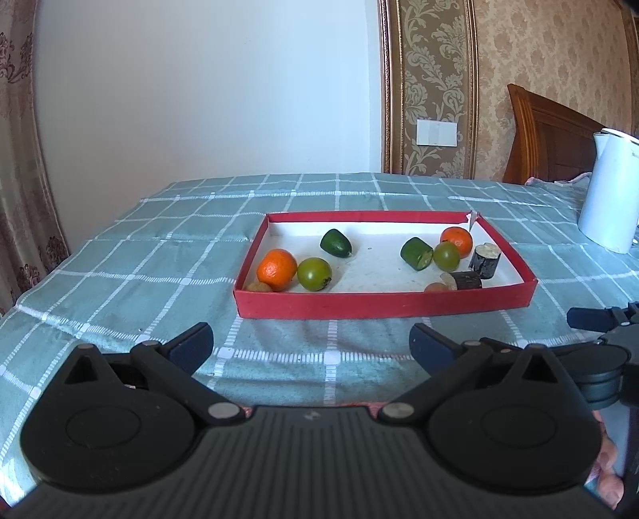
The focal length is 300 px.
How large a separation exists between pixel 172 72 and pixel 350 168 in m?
0.69

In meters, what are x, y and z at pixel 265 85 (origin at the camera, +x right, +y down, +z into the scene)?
(-0.143, -0.529, 0.827)

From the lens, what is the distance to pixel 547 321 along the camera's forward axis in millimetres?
236

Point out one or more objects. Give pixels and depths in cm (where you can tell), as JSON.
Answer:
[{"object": "white kettle", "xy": [609, 199]}, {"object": "red tray", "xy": [383, 306], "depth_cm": 25.7}]

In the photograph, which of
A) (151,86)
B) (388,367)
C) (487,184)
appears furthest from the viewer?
(151,86)

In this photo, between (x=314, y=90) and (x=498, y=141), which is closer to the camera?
(x=314, y=90)

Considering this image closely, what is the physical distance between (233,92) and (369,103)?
45.5 cm

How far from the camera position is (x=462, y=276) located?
10.36 inches

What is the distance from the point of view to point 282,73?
817mm

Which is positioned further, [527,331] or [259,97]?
[259,97]

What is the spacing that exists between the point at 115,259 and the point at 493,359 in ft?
1.56

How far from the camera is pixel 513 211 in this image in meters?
0.51

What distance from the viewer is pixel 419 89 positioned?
2.722ft

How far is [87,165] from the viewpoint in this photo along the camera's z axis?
2.619 feet

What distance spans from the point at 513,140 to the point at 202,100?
126.8cm

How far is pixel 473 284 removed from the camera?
0.845ft

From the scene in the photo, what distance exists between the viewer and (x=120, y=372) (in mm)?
79

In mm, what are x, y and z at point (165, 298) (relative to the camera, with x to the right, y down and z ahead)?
(-165, 51, 307)
